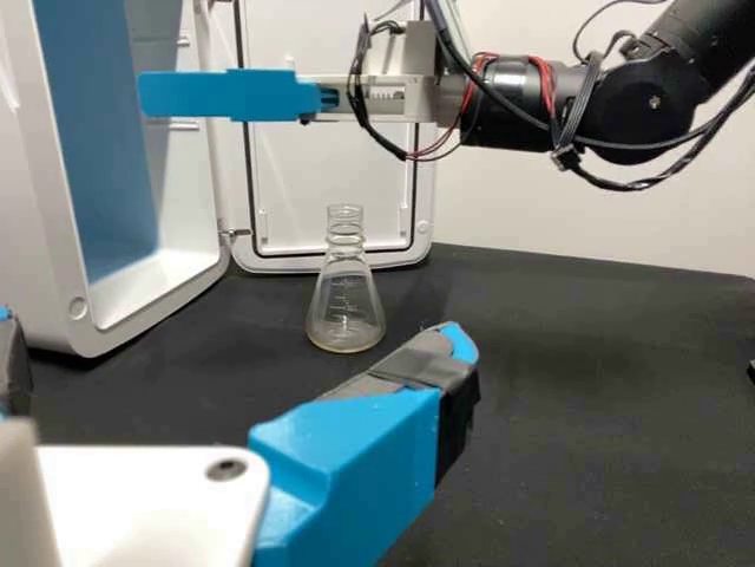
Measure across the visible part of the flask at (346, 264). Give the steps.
True size ≈ 14.0 cm
Opposite edges: (346, 204), (346, 352)
Size in pixels = 352 - 204 = 148 px
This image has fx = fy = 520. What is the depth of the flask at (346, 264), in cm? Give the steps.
Depth = focal length * true size / size in pixels = 520 * 14.0 / 148 = 49.2 cm
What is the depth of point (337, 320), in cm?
49.5
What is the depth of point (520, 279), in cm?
70.3
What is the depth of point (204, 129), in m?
0.620
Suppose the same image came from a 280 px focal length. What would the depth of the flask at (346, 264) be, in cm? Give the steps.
Depth = focal length * true size / size in pixels = 280 * 14.0 / 148 = 26.5 cm
